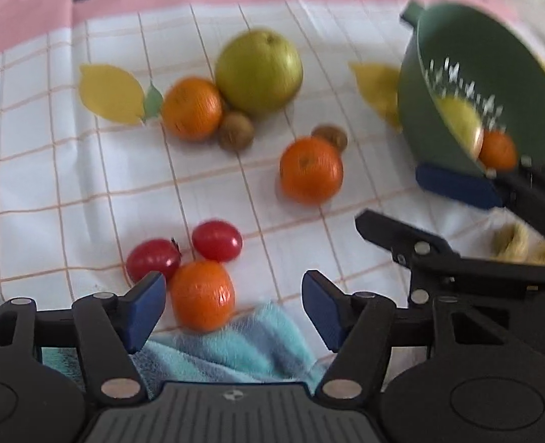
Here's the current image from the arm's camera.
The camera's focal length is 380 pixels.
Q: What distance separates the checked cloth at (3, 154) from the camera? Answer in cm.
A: I'd say 22.8 centimeters.
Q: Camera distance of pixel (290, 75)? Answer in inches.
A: About 9.5 inches from the camera.
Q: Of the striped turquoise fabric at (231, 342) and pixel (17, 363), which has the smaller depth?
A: Pretty sure it's pixel (17, 363).
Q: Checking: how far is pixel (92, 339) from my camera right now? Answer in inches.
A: Pixel (92, 339) sits about 3.0 inches away.
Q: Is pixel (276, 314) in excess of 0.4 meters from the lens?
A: Nope.
